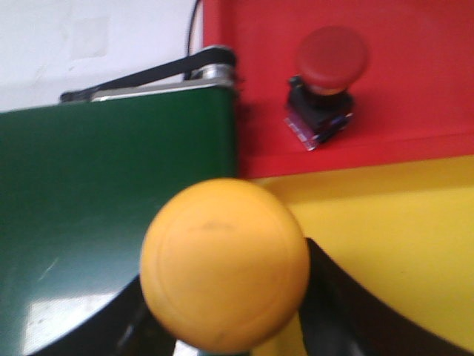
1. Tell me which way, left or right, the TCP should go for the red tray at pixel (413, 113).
right
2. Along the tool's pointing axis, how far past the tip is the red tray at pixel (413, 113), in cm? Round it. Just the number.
16
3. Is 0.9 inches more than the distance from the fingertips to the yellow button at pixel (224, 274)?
No.
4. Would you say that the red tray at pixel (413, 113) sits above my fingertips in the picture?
Yes.
